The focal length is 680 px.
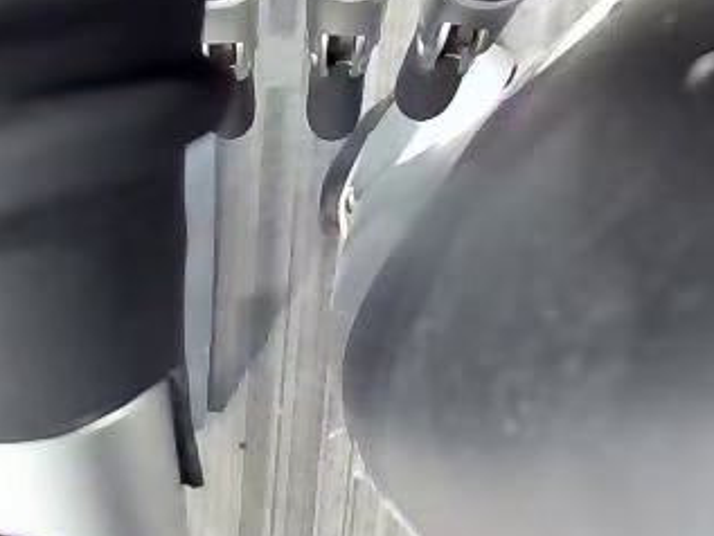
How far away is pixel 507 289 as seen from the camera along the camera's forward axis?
0.333 feet

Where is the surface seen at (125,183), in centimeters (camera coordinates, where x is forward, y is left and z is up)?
(5.0, 1.8, 0.7)

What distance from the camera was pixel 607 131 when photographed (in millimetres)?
90

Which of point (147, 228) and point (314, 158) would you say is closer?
point (147, 228)

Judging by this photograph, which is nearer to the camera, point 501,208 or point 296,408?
point 501,208

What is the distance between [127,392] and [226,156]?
2.029 feet

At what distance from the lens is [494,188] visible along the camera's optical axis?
11.0cm

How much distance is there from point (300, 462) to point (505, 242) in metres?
0.65

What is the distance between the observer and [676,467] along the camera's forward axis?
7.6 cm

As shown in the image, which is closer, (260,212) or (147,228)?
(147,228)

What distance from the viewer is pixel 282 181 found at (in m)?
0.68

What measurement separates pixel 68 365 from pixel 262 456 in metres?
0.70

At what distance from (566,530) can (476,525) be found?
0.02m

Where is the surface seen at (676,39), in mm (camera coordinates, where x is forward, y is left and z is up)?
(85, -35, 25)

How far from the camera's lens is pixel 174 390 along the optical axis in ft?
0.21

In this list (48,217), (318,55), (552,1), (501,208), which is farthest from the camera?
(552,1)

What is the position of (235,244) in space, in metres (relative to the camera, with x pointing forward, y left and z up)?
(0.682, 0.124, 0.025)

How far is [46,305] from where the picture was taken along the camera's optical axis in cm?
5.0

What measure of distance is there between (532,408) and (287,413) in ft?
2.08

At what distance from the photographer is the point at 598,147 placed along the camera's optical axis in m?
0.09

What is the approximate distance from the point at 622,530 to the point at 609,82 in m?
0.05

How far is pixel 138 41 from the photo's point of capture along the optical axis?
0.158 feet

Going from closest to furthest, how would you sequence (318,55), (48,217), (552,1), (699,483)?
(48,217) → (699,483) → (318,55) → (552,1)
